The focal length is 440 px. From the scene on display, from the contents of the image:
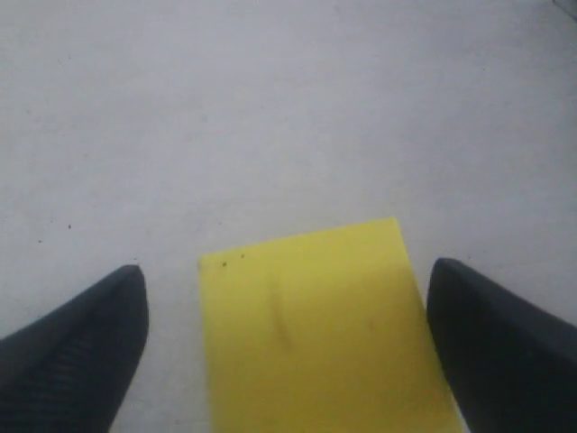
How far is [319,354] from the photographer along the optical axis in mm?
115

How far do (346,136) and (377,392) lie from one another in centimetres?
12.9

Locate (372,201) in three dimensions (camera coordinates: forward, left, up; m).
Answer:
(0.197, -0.038, -0.002)

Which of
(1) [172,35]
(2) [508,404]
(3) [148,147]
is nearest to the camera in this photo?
(2) [508,404]

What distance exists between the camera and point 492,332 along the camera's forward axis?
8.7cm

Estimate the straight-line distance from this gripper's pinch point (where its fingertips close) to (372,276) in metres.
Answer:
0.024

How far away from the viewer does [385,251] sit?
0.127 m

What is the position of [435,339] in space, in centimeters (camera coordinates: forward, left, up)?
(11.4, -3.8, -3.6)

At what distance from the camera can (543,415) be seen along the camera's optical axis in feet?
0.233

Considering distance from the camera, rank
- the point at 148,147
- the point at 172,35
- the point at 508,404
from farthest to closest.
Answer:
the point at 172,35 > the point at 148,147 > the point at 508,404

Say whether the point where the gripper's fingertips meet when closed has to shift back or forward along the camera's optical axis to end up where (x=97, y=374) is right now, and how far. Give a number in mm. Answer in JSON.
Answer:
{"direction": "back", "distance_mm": 28}

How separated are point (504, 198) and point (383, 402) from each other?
11.9 centimetres

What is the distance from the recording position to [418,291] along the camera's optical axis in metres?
0.121

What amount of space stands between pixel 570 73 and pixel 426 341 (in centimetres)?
17.4

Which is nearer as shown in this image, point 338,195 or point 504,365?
point 504,365

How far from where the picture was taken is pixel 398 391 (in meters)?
0.110

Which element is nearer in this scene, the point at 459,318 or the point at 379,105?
the point at 459,318

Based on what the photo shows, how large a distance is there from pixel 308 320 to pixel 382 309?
0.065 feet

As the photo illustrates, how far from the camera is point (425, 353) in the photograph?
0.113 meters

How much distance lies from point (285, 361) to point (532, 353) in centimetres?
6.0

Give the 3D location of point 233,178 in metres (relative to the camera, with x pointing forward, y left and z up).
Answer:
(0.209, 0.025, 0.009)

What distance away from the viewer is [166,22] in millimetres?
256

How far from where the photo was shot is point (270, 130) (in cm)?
21.9

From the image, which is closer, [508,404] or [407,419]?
[508,404]

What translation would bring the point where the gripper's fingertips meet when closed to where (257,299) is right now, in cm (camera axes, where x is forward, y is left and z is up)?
(0.3, 1.0, 0.4)

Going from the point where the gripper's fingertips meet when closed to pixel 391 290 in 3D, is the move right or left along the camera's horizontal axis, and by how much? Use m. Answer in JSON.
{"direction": "right", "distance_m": 0.027}

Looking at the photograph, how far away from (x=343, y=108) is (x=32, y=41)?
0.606ft
